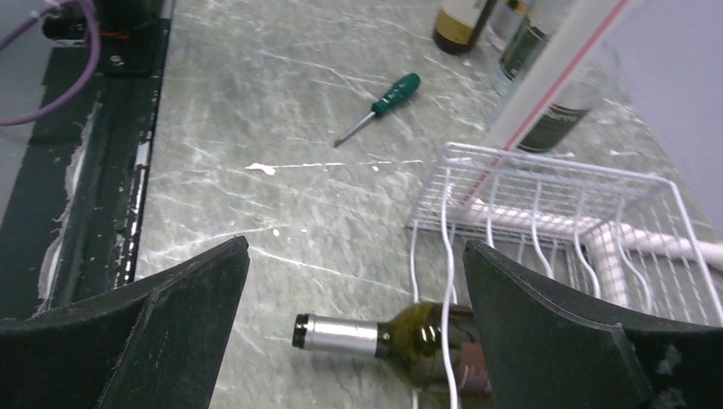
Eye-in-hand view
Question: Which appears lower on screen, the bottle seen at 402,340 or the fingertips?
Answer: The bottle seen at 402,340

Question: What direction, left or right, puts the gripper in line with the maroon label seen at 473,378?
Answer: Right

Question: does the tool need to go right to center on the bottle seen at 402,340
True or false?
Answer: True

